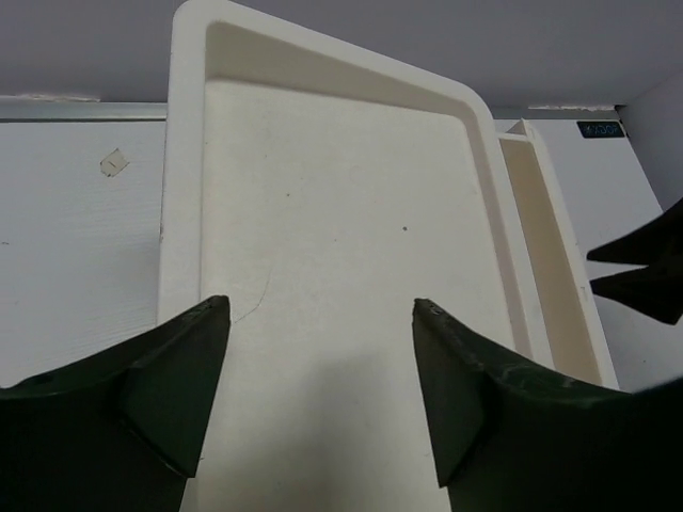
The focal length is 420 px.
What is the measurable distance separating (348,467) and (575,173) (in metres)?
0.666

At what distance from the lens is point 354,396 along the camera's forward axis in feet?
0.620

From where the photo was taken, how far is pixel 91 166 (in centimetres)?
42.4

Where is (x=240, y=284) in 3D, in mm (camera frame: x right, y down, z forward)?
(-41, 11, 187)

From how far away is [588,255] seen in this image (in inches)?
17.39

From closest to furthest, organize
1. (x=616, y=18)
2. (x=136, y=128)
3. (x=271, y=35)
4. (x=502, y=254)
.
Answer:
(x=271, y=35) → (x=502, y=254) → (x=136, y=128) → (x=616, y=18)

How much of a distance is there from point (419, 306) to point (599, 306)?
57.3 cm

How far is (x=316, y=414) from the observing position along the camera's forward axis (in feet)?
0.593

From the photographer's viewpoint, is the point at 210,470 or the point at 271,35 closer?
the point at 210,470

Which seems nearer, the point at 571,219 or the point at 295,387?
the point at 295,387

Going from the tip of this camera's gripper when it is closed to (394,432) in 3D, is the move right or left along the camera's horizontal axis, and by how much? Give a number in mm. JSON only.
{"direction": "right", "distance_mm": 33}

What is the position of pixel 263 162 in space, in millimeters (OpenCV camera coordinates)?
(-35, -49, 210)

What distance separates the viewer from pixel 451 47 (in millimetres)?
521

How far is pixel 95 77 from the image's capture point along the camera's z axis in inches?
17.25

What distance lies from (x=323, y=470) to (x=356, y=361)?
0.159ft

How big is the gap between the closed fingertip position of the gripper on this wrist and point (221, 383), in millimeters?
57

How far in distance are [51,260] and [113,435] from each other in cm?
38.1

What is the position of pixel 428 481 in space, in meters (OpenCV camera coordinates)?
(0.043, 0.100, 0.188)

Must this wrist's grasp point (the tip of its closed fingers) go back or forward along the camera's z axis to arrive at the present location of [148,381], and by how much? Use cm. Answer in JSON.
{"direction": "back", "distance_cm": 6.0}

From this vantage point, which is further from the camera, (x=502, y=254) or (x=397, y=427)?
(x=502, y=254)

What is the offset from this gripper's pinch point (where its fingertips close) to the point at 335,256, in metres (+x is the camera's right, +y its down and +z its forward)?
(0.006, -0.019, 0.059)

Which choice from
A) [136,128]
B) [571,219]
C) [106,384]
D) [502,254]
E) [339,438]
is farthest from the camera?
[571,219]

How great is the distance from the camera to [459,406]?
9.3cm

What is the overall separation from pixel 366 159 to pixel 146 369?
0.175 metres

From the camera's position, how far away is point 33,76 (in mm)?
419

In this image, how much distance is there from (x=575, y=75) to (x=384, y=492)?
70.7cm

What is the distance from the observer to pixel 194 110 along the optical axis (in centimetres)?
17.0
